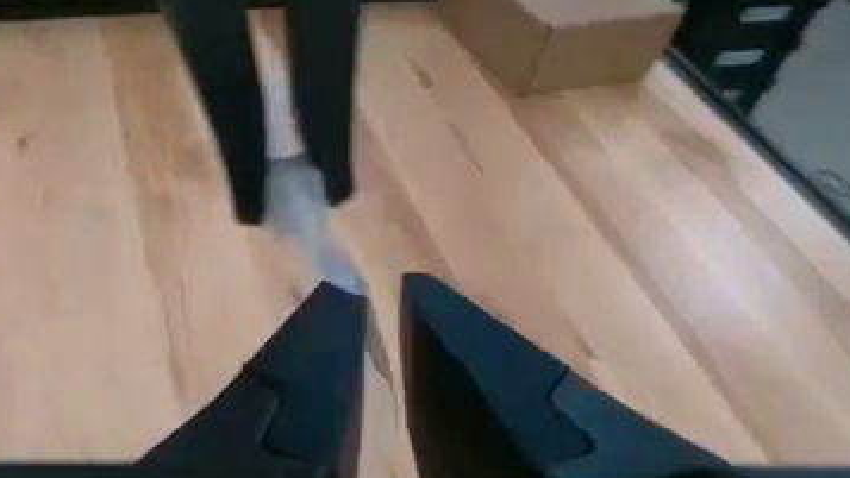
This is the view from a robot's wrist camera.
| lateral correction for the cardboard box at (553, 13) | Right: 12.6 cm |
| fingers to the cardboard box at (553, 13) forward along the gripper's axis | 36.0 cm |
